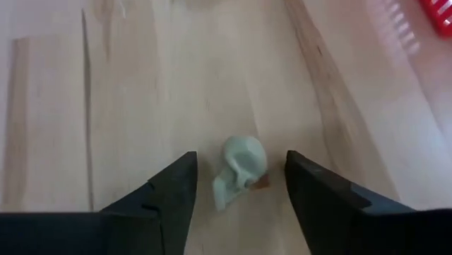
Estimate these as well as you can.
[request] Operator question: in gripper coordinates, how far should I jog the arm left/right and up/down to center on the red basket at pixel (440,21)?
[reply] right by 10.3 cm and up by 6.5 cm
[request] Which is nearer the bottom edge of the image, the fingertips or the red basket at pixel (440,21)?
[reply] the fingertips
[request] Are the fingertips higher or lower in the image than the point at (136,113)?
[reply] lower
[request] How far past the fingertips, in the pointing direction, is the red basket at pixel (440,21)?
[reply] 3.7 cm
